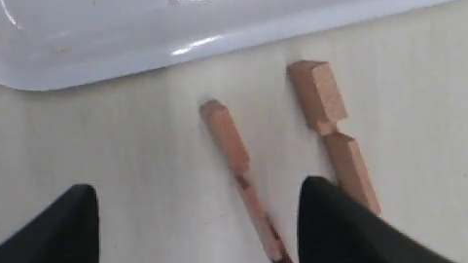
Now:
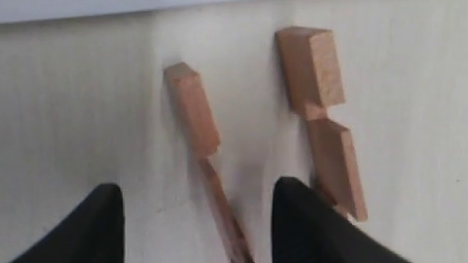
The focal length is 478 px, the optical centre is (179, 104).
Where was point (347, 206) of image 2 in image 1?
[363, 200]
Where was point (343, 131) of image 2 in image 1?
[350, 140]
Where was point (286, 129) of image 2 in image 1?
[308, 144]
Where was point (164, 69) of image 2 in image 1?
[200, 107]
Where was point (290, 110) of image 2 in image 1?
[308, 129]
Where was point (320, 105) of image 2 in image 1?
[329, 122]
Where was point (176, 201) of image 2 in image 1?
[221, 214]
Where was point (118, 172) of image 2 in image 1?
[171, 195]
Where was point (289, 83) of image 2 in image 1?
[303, 107]
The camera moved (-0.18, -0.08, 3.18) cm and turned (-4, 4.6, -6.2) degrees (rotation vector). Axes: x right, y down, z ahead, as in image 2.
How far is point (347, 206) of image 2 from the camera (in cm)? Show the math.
Match in image 1: (363, 200)
Lens distortion: small
Corrected for the turn = (363, 200) rotated by (4, -4.6, 6.2) degrees = (309, 180)
Disparity in x = 309 - 347 = -38 px
Pixels from centre = 309 - 179 = 130 px
Depth = (focal length · move right - pixels from centre · move ahead) / disparity = (478 · (-0.18) - 130 · 3.18) / (-38) = (-86.04 - 413.4) / (-38) = -499.44 / (-38) = 13.1 cm
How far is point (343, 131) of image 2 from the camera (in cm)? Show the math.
Match in image 1: (350, 140)
Lens distortion: small
Corrected for the turn = (350, 140) rotated by (4, -4.6, 6.2) degrees = (304, 122)
Disparity in x = 304 - 343 = -39 px
Pixels from centre = 304 - 179 = 125 px
Depth = (focal length · move right - pixels from centre · move ahead) / disparity = (478 · (-0.18) - 125 · 3.18) / (-39) = (-86.04 - 397.5) / (-39) = -483.54 / (-39) = 12.4 cm
